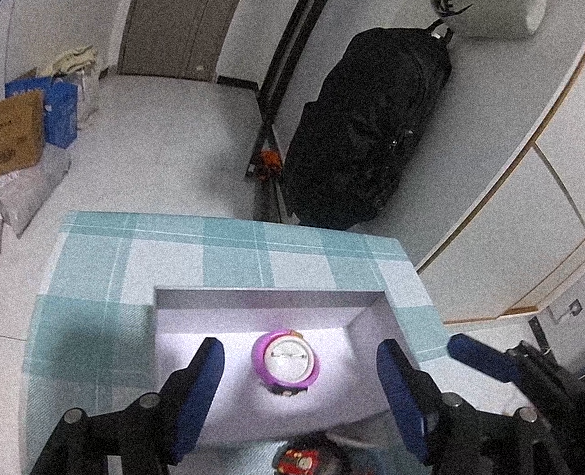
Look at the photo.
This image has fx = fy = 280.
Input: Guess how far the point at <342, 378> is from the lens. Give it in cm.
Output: ~21.9 centimetres.
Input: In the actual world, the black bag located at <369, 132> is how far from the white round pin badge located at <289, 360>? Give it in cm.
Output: ~37.4 centimetres.
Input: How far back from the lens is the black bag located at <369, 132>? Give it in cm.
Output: ~43.0 centimetres.
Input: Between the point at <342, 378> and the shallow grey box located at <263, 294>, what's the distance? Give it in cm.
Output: ~10.7 centimetres.
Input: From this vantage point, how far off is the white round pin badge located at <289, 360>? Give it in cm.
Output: ~20.5 centimetres.
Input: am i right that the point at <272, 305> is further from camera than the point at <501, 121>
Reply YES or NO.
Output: NO.
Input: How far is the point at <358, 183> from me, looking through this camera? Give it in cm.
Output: ~49.1 centimetres.
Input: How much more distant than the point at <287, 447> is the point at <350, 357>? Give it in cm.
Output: ~7.9 centimetres.
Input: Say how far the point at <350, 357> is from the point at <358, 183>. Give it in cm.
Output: ~33.3 centimetres.
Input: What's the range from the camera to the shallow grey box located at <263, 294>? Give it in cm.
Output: ~19.0 centimetres.
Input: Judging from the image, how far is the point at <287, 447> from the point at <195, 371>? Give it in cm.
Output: ~13.1 centimetres.
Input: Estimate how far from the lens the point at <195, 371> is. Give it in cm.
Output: ~8.3 centimetres.
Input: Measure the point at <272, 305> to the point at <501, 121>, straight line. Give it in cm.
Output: ~42.3 centimetres.
